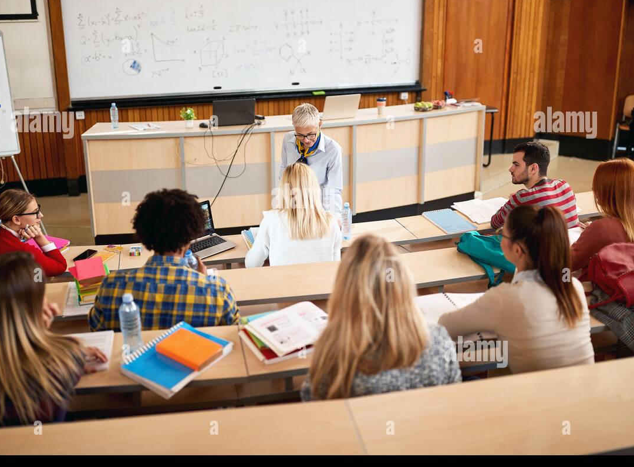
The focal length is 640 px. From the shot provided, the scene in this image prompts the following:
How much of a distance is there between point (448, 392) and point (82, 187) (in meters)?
6.24

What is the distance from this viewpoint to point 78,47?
680 centimetres

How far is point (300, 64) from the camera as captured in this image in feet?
25.2

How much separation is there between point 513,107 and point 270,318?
7188mm

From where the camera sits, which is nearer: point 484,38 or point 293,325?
point 293,325

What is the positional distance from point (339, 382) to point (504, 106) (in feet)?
25.0

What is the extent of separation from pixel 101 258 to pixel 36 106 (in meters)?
4.05

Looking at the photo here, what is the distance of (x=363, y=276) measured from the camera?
1983mm

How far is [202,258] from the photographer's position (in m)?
3.79

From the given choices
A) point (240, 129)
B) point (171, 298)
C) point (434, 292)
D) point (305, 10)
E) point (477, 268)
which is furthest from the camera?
point (305, 10)

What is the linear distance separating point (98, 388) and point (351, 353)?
952 millimetres

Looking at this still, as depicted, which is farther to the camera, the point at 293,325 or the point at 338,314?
the point at 293,325

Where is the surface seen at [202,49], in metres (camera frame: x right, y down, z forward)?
(-1.32, -2.10, 7.23)

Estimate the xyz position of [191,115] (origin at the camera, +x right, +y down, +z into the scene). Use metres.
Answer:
(-1.14, -1.07, 5.75)

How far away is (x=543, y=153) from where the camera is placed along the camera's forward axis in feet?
12.3

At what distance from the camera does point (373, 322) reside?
1.99m

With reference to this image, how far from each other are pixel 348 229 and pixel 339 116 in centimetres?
225

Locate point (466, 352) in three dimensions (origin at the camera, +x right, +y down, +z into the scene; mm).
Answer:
(610, 486, 2613)

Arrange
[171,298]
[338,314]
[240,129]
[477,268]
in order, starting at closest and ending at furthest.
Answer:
[338,314]
[171,298]
[477,268]
[240,129]

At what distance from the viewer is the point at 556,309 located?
2.45 meters

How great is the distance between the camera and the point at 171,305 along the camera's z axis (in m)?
2.56

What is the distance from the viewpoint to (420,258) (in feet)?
11.8

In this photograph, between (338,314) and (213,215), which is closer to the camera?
(338,314)
